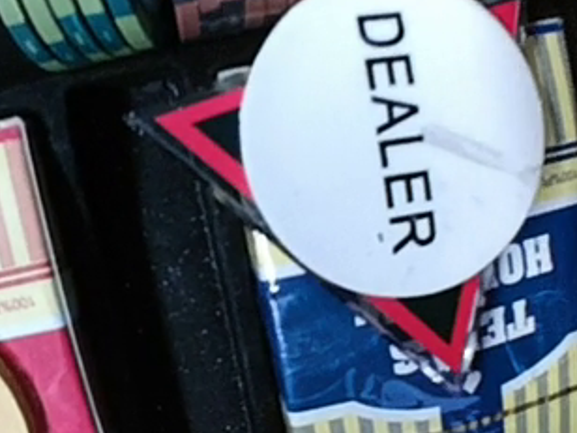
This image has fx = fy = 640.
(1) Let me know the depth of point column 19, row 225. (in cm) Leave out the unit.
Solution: 9.5
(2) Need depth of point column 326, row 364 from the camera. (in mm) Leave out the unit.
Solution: 105
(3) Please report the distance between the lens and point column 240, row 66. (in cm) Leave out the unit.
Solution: 10.2
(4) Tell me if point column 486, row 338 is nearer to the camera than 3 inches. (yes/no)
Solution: no
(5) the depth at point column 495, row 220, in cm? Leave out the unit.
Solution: 9.3
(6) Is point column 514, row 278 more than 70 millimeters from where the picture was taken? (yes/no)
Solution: yes
